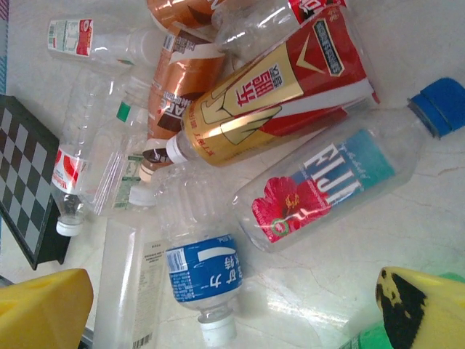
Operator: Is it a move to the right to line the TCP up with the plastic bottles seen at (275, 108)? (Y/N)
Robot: Y
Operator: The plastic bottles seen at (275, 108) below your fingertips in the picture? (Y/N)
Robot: N
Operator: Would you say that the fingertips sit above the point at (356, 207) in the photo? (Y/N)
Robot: N
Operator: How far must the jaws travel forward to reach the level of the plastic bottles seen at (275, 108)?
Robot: about 12.5cm
